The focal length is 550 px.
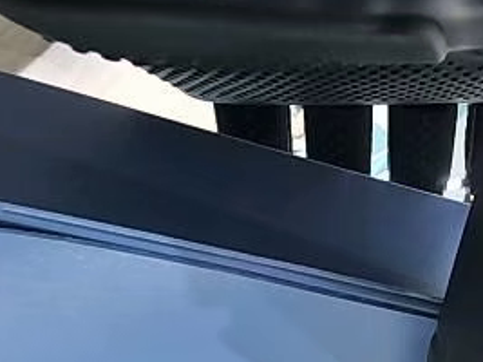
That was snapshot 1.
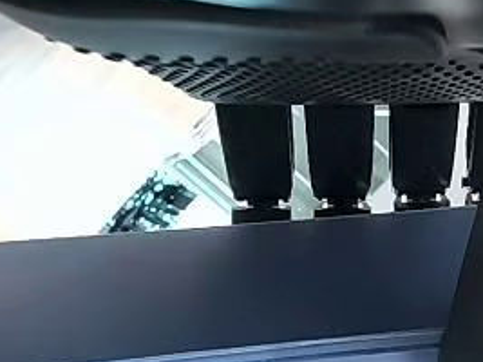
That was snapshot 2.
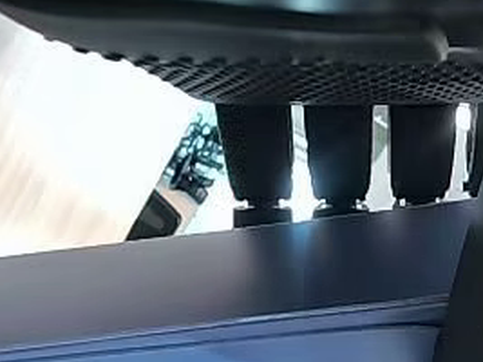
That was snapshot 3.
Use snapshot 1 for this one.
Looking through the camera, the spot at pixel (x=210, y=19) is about 6.4 centimetres away.
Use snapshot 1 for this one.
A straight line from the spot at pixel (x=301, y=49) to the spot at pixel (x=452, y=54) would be 3.0 centimetres long.
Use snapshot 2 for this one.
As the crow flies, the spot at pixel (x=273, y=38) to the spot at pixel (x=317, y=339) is 5.6 centimetres.
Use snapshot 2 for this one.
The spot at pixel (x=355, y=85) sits 9.3 centimetres from the camera.
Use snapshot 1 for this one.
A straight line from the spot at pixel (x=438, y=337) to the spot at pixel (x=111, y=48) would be 6.2 centimetres long.
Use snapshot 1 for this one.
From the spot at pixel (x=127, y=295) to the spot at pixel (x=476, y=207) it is 6.2 centimetres.
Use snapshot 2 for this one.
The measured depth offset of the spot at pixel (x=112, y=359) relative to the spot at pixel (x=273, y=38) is 4.2 centimetres.
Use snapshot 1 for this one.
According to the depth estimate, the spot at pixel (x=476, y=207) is 7.3 centimetres from the camera.
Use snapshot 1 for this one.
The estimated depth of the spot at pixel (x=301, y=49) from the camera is 6.5 centimetres.
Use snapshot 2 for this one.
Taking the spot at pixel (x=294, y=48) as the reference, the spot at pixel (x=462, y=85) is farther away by 2.1 centimetres.
